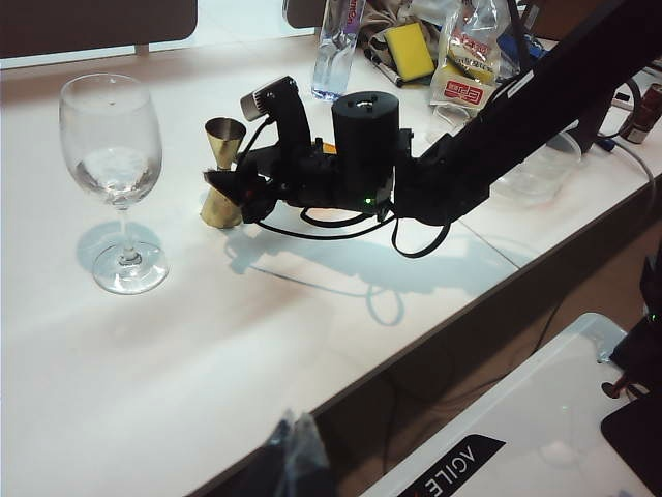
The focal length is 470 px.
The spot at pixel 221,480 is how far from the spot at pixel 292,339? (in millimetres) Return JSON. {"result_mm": 146}
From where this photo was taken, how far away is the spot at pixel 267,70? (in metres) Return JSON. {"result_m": 0.888}
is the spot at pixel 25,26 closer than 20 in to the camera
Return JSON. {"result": false}
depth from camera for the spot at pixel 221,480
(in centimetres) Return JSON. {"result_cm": 38.1}
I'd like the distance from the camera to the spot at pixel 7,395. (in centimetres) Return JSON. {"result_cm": 38.9}
